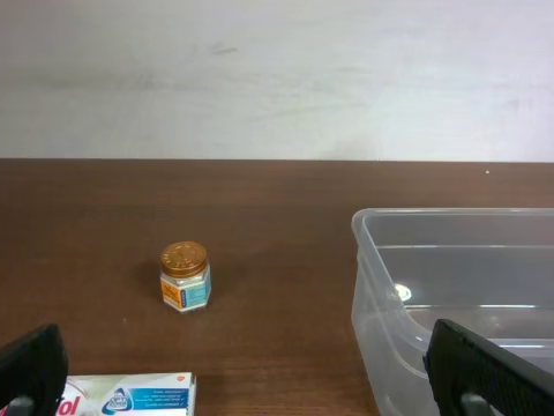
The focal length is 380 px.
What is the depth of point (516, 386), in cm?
6.5
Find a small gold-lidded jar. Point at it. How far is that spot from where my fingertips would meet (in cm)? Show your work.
Where the fingertips would meet: pixel (247, 341), depth ≈ 9.5 cm
Small gold-lidded jar: pixel (186, 267), depth ≈ 31.9 cm
Ahead = object depth - fingertip depth = 31.9 - 9.5 = 22.4 cm
Right of the fingertips ≈ -5.4 cm
Down from the fingertips ≈ 1.6 cm
Distance = √(ahead² + right² + down²) = √(22.4² + (-5.4)² + 1.6²) = 23.1 cm
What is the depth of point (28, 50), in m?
0.551
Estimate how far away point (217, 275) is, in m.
0.381
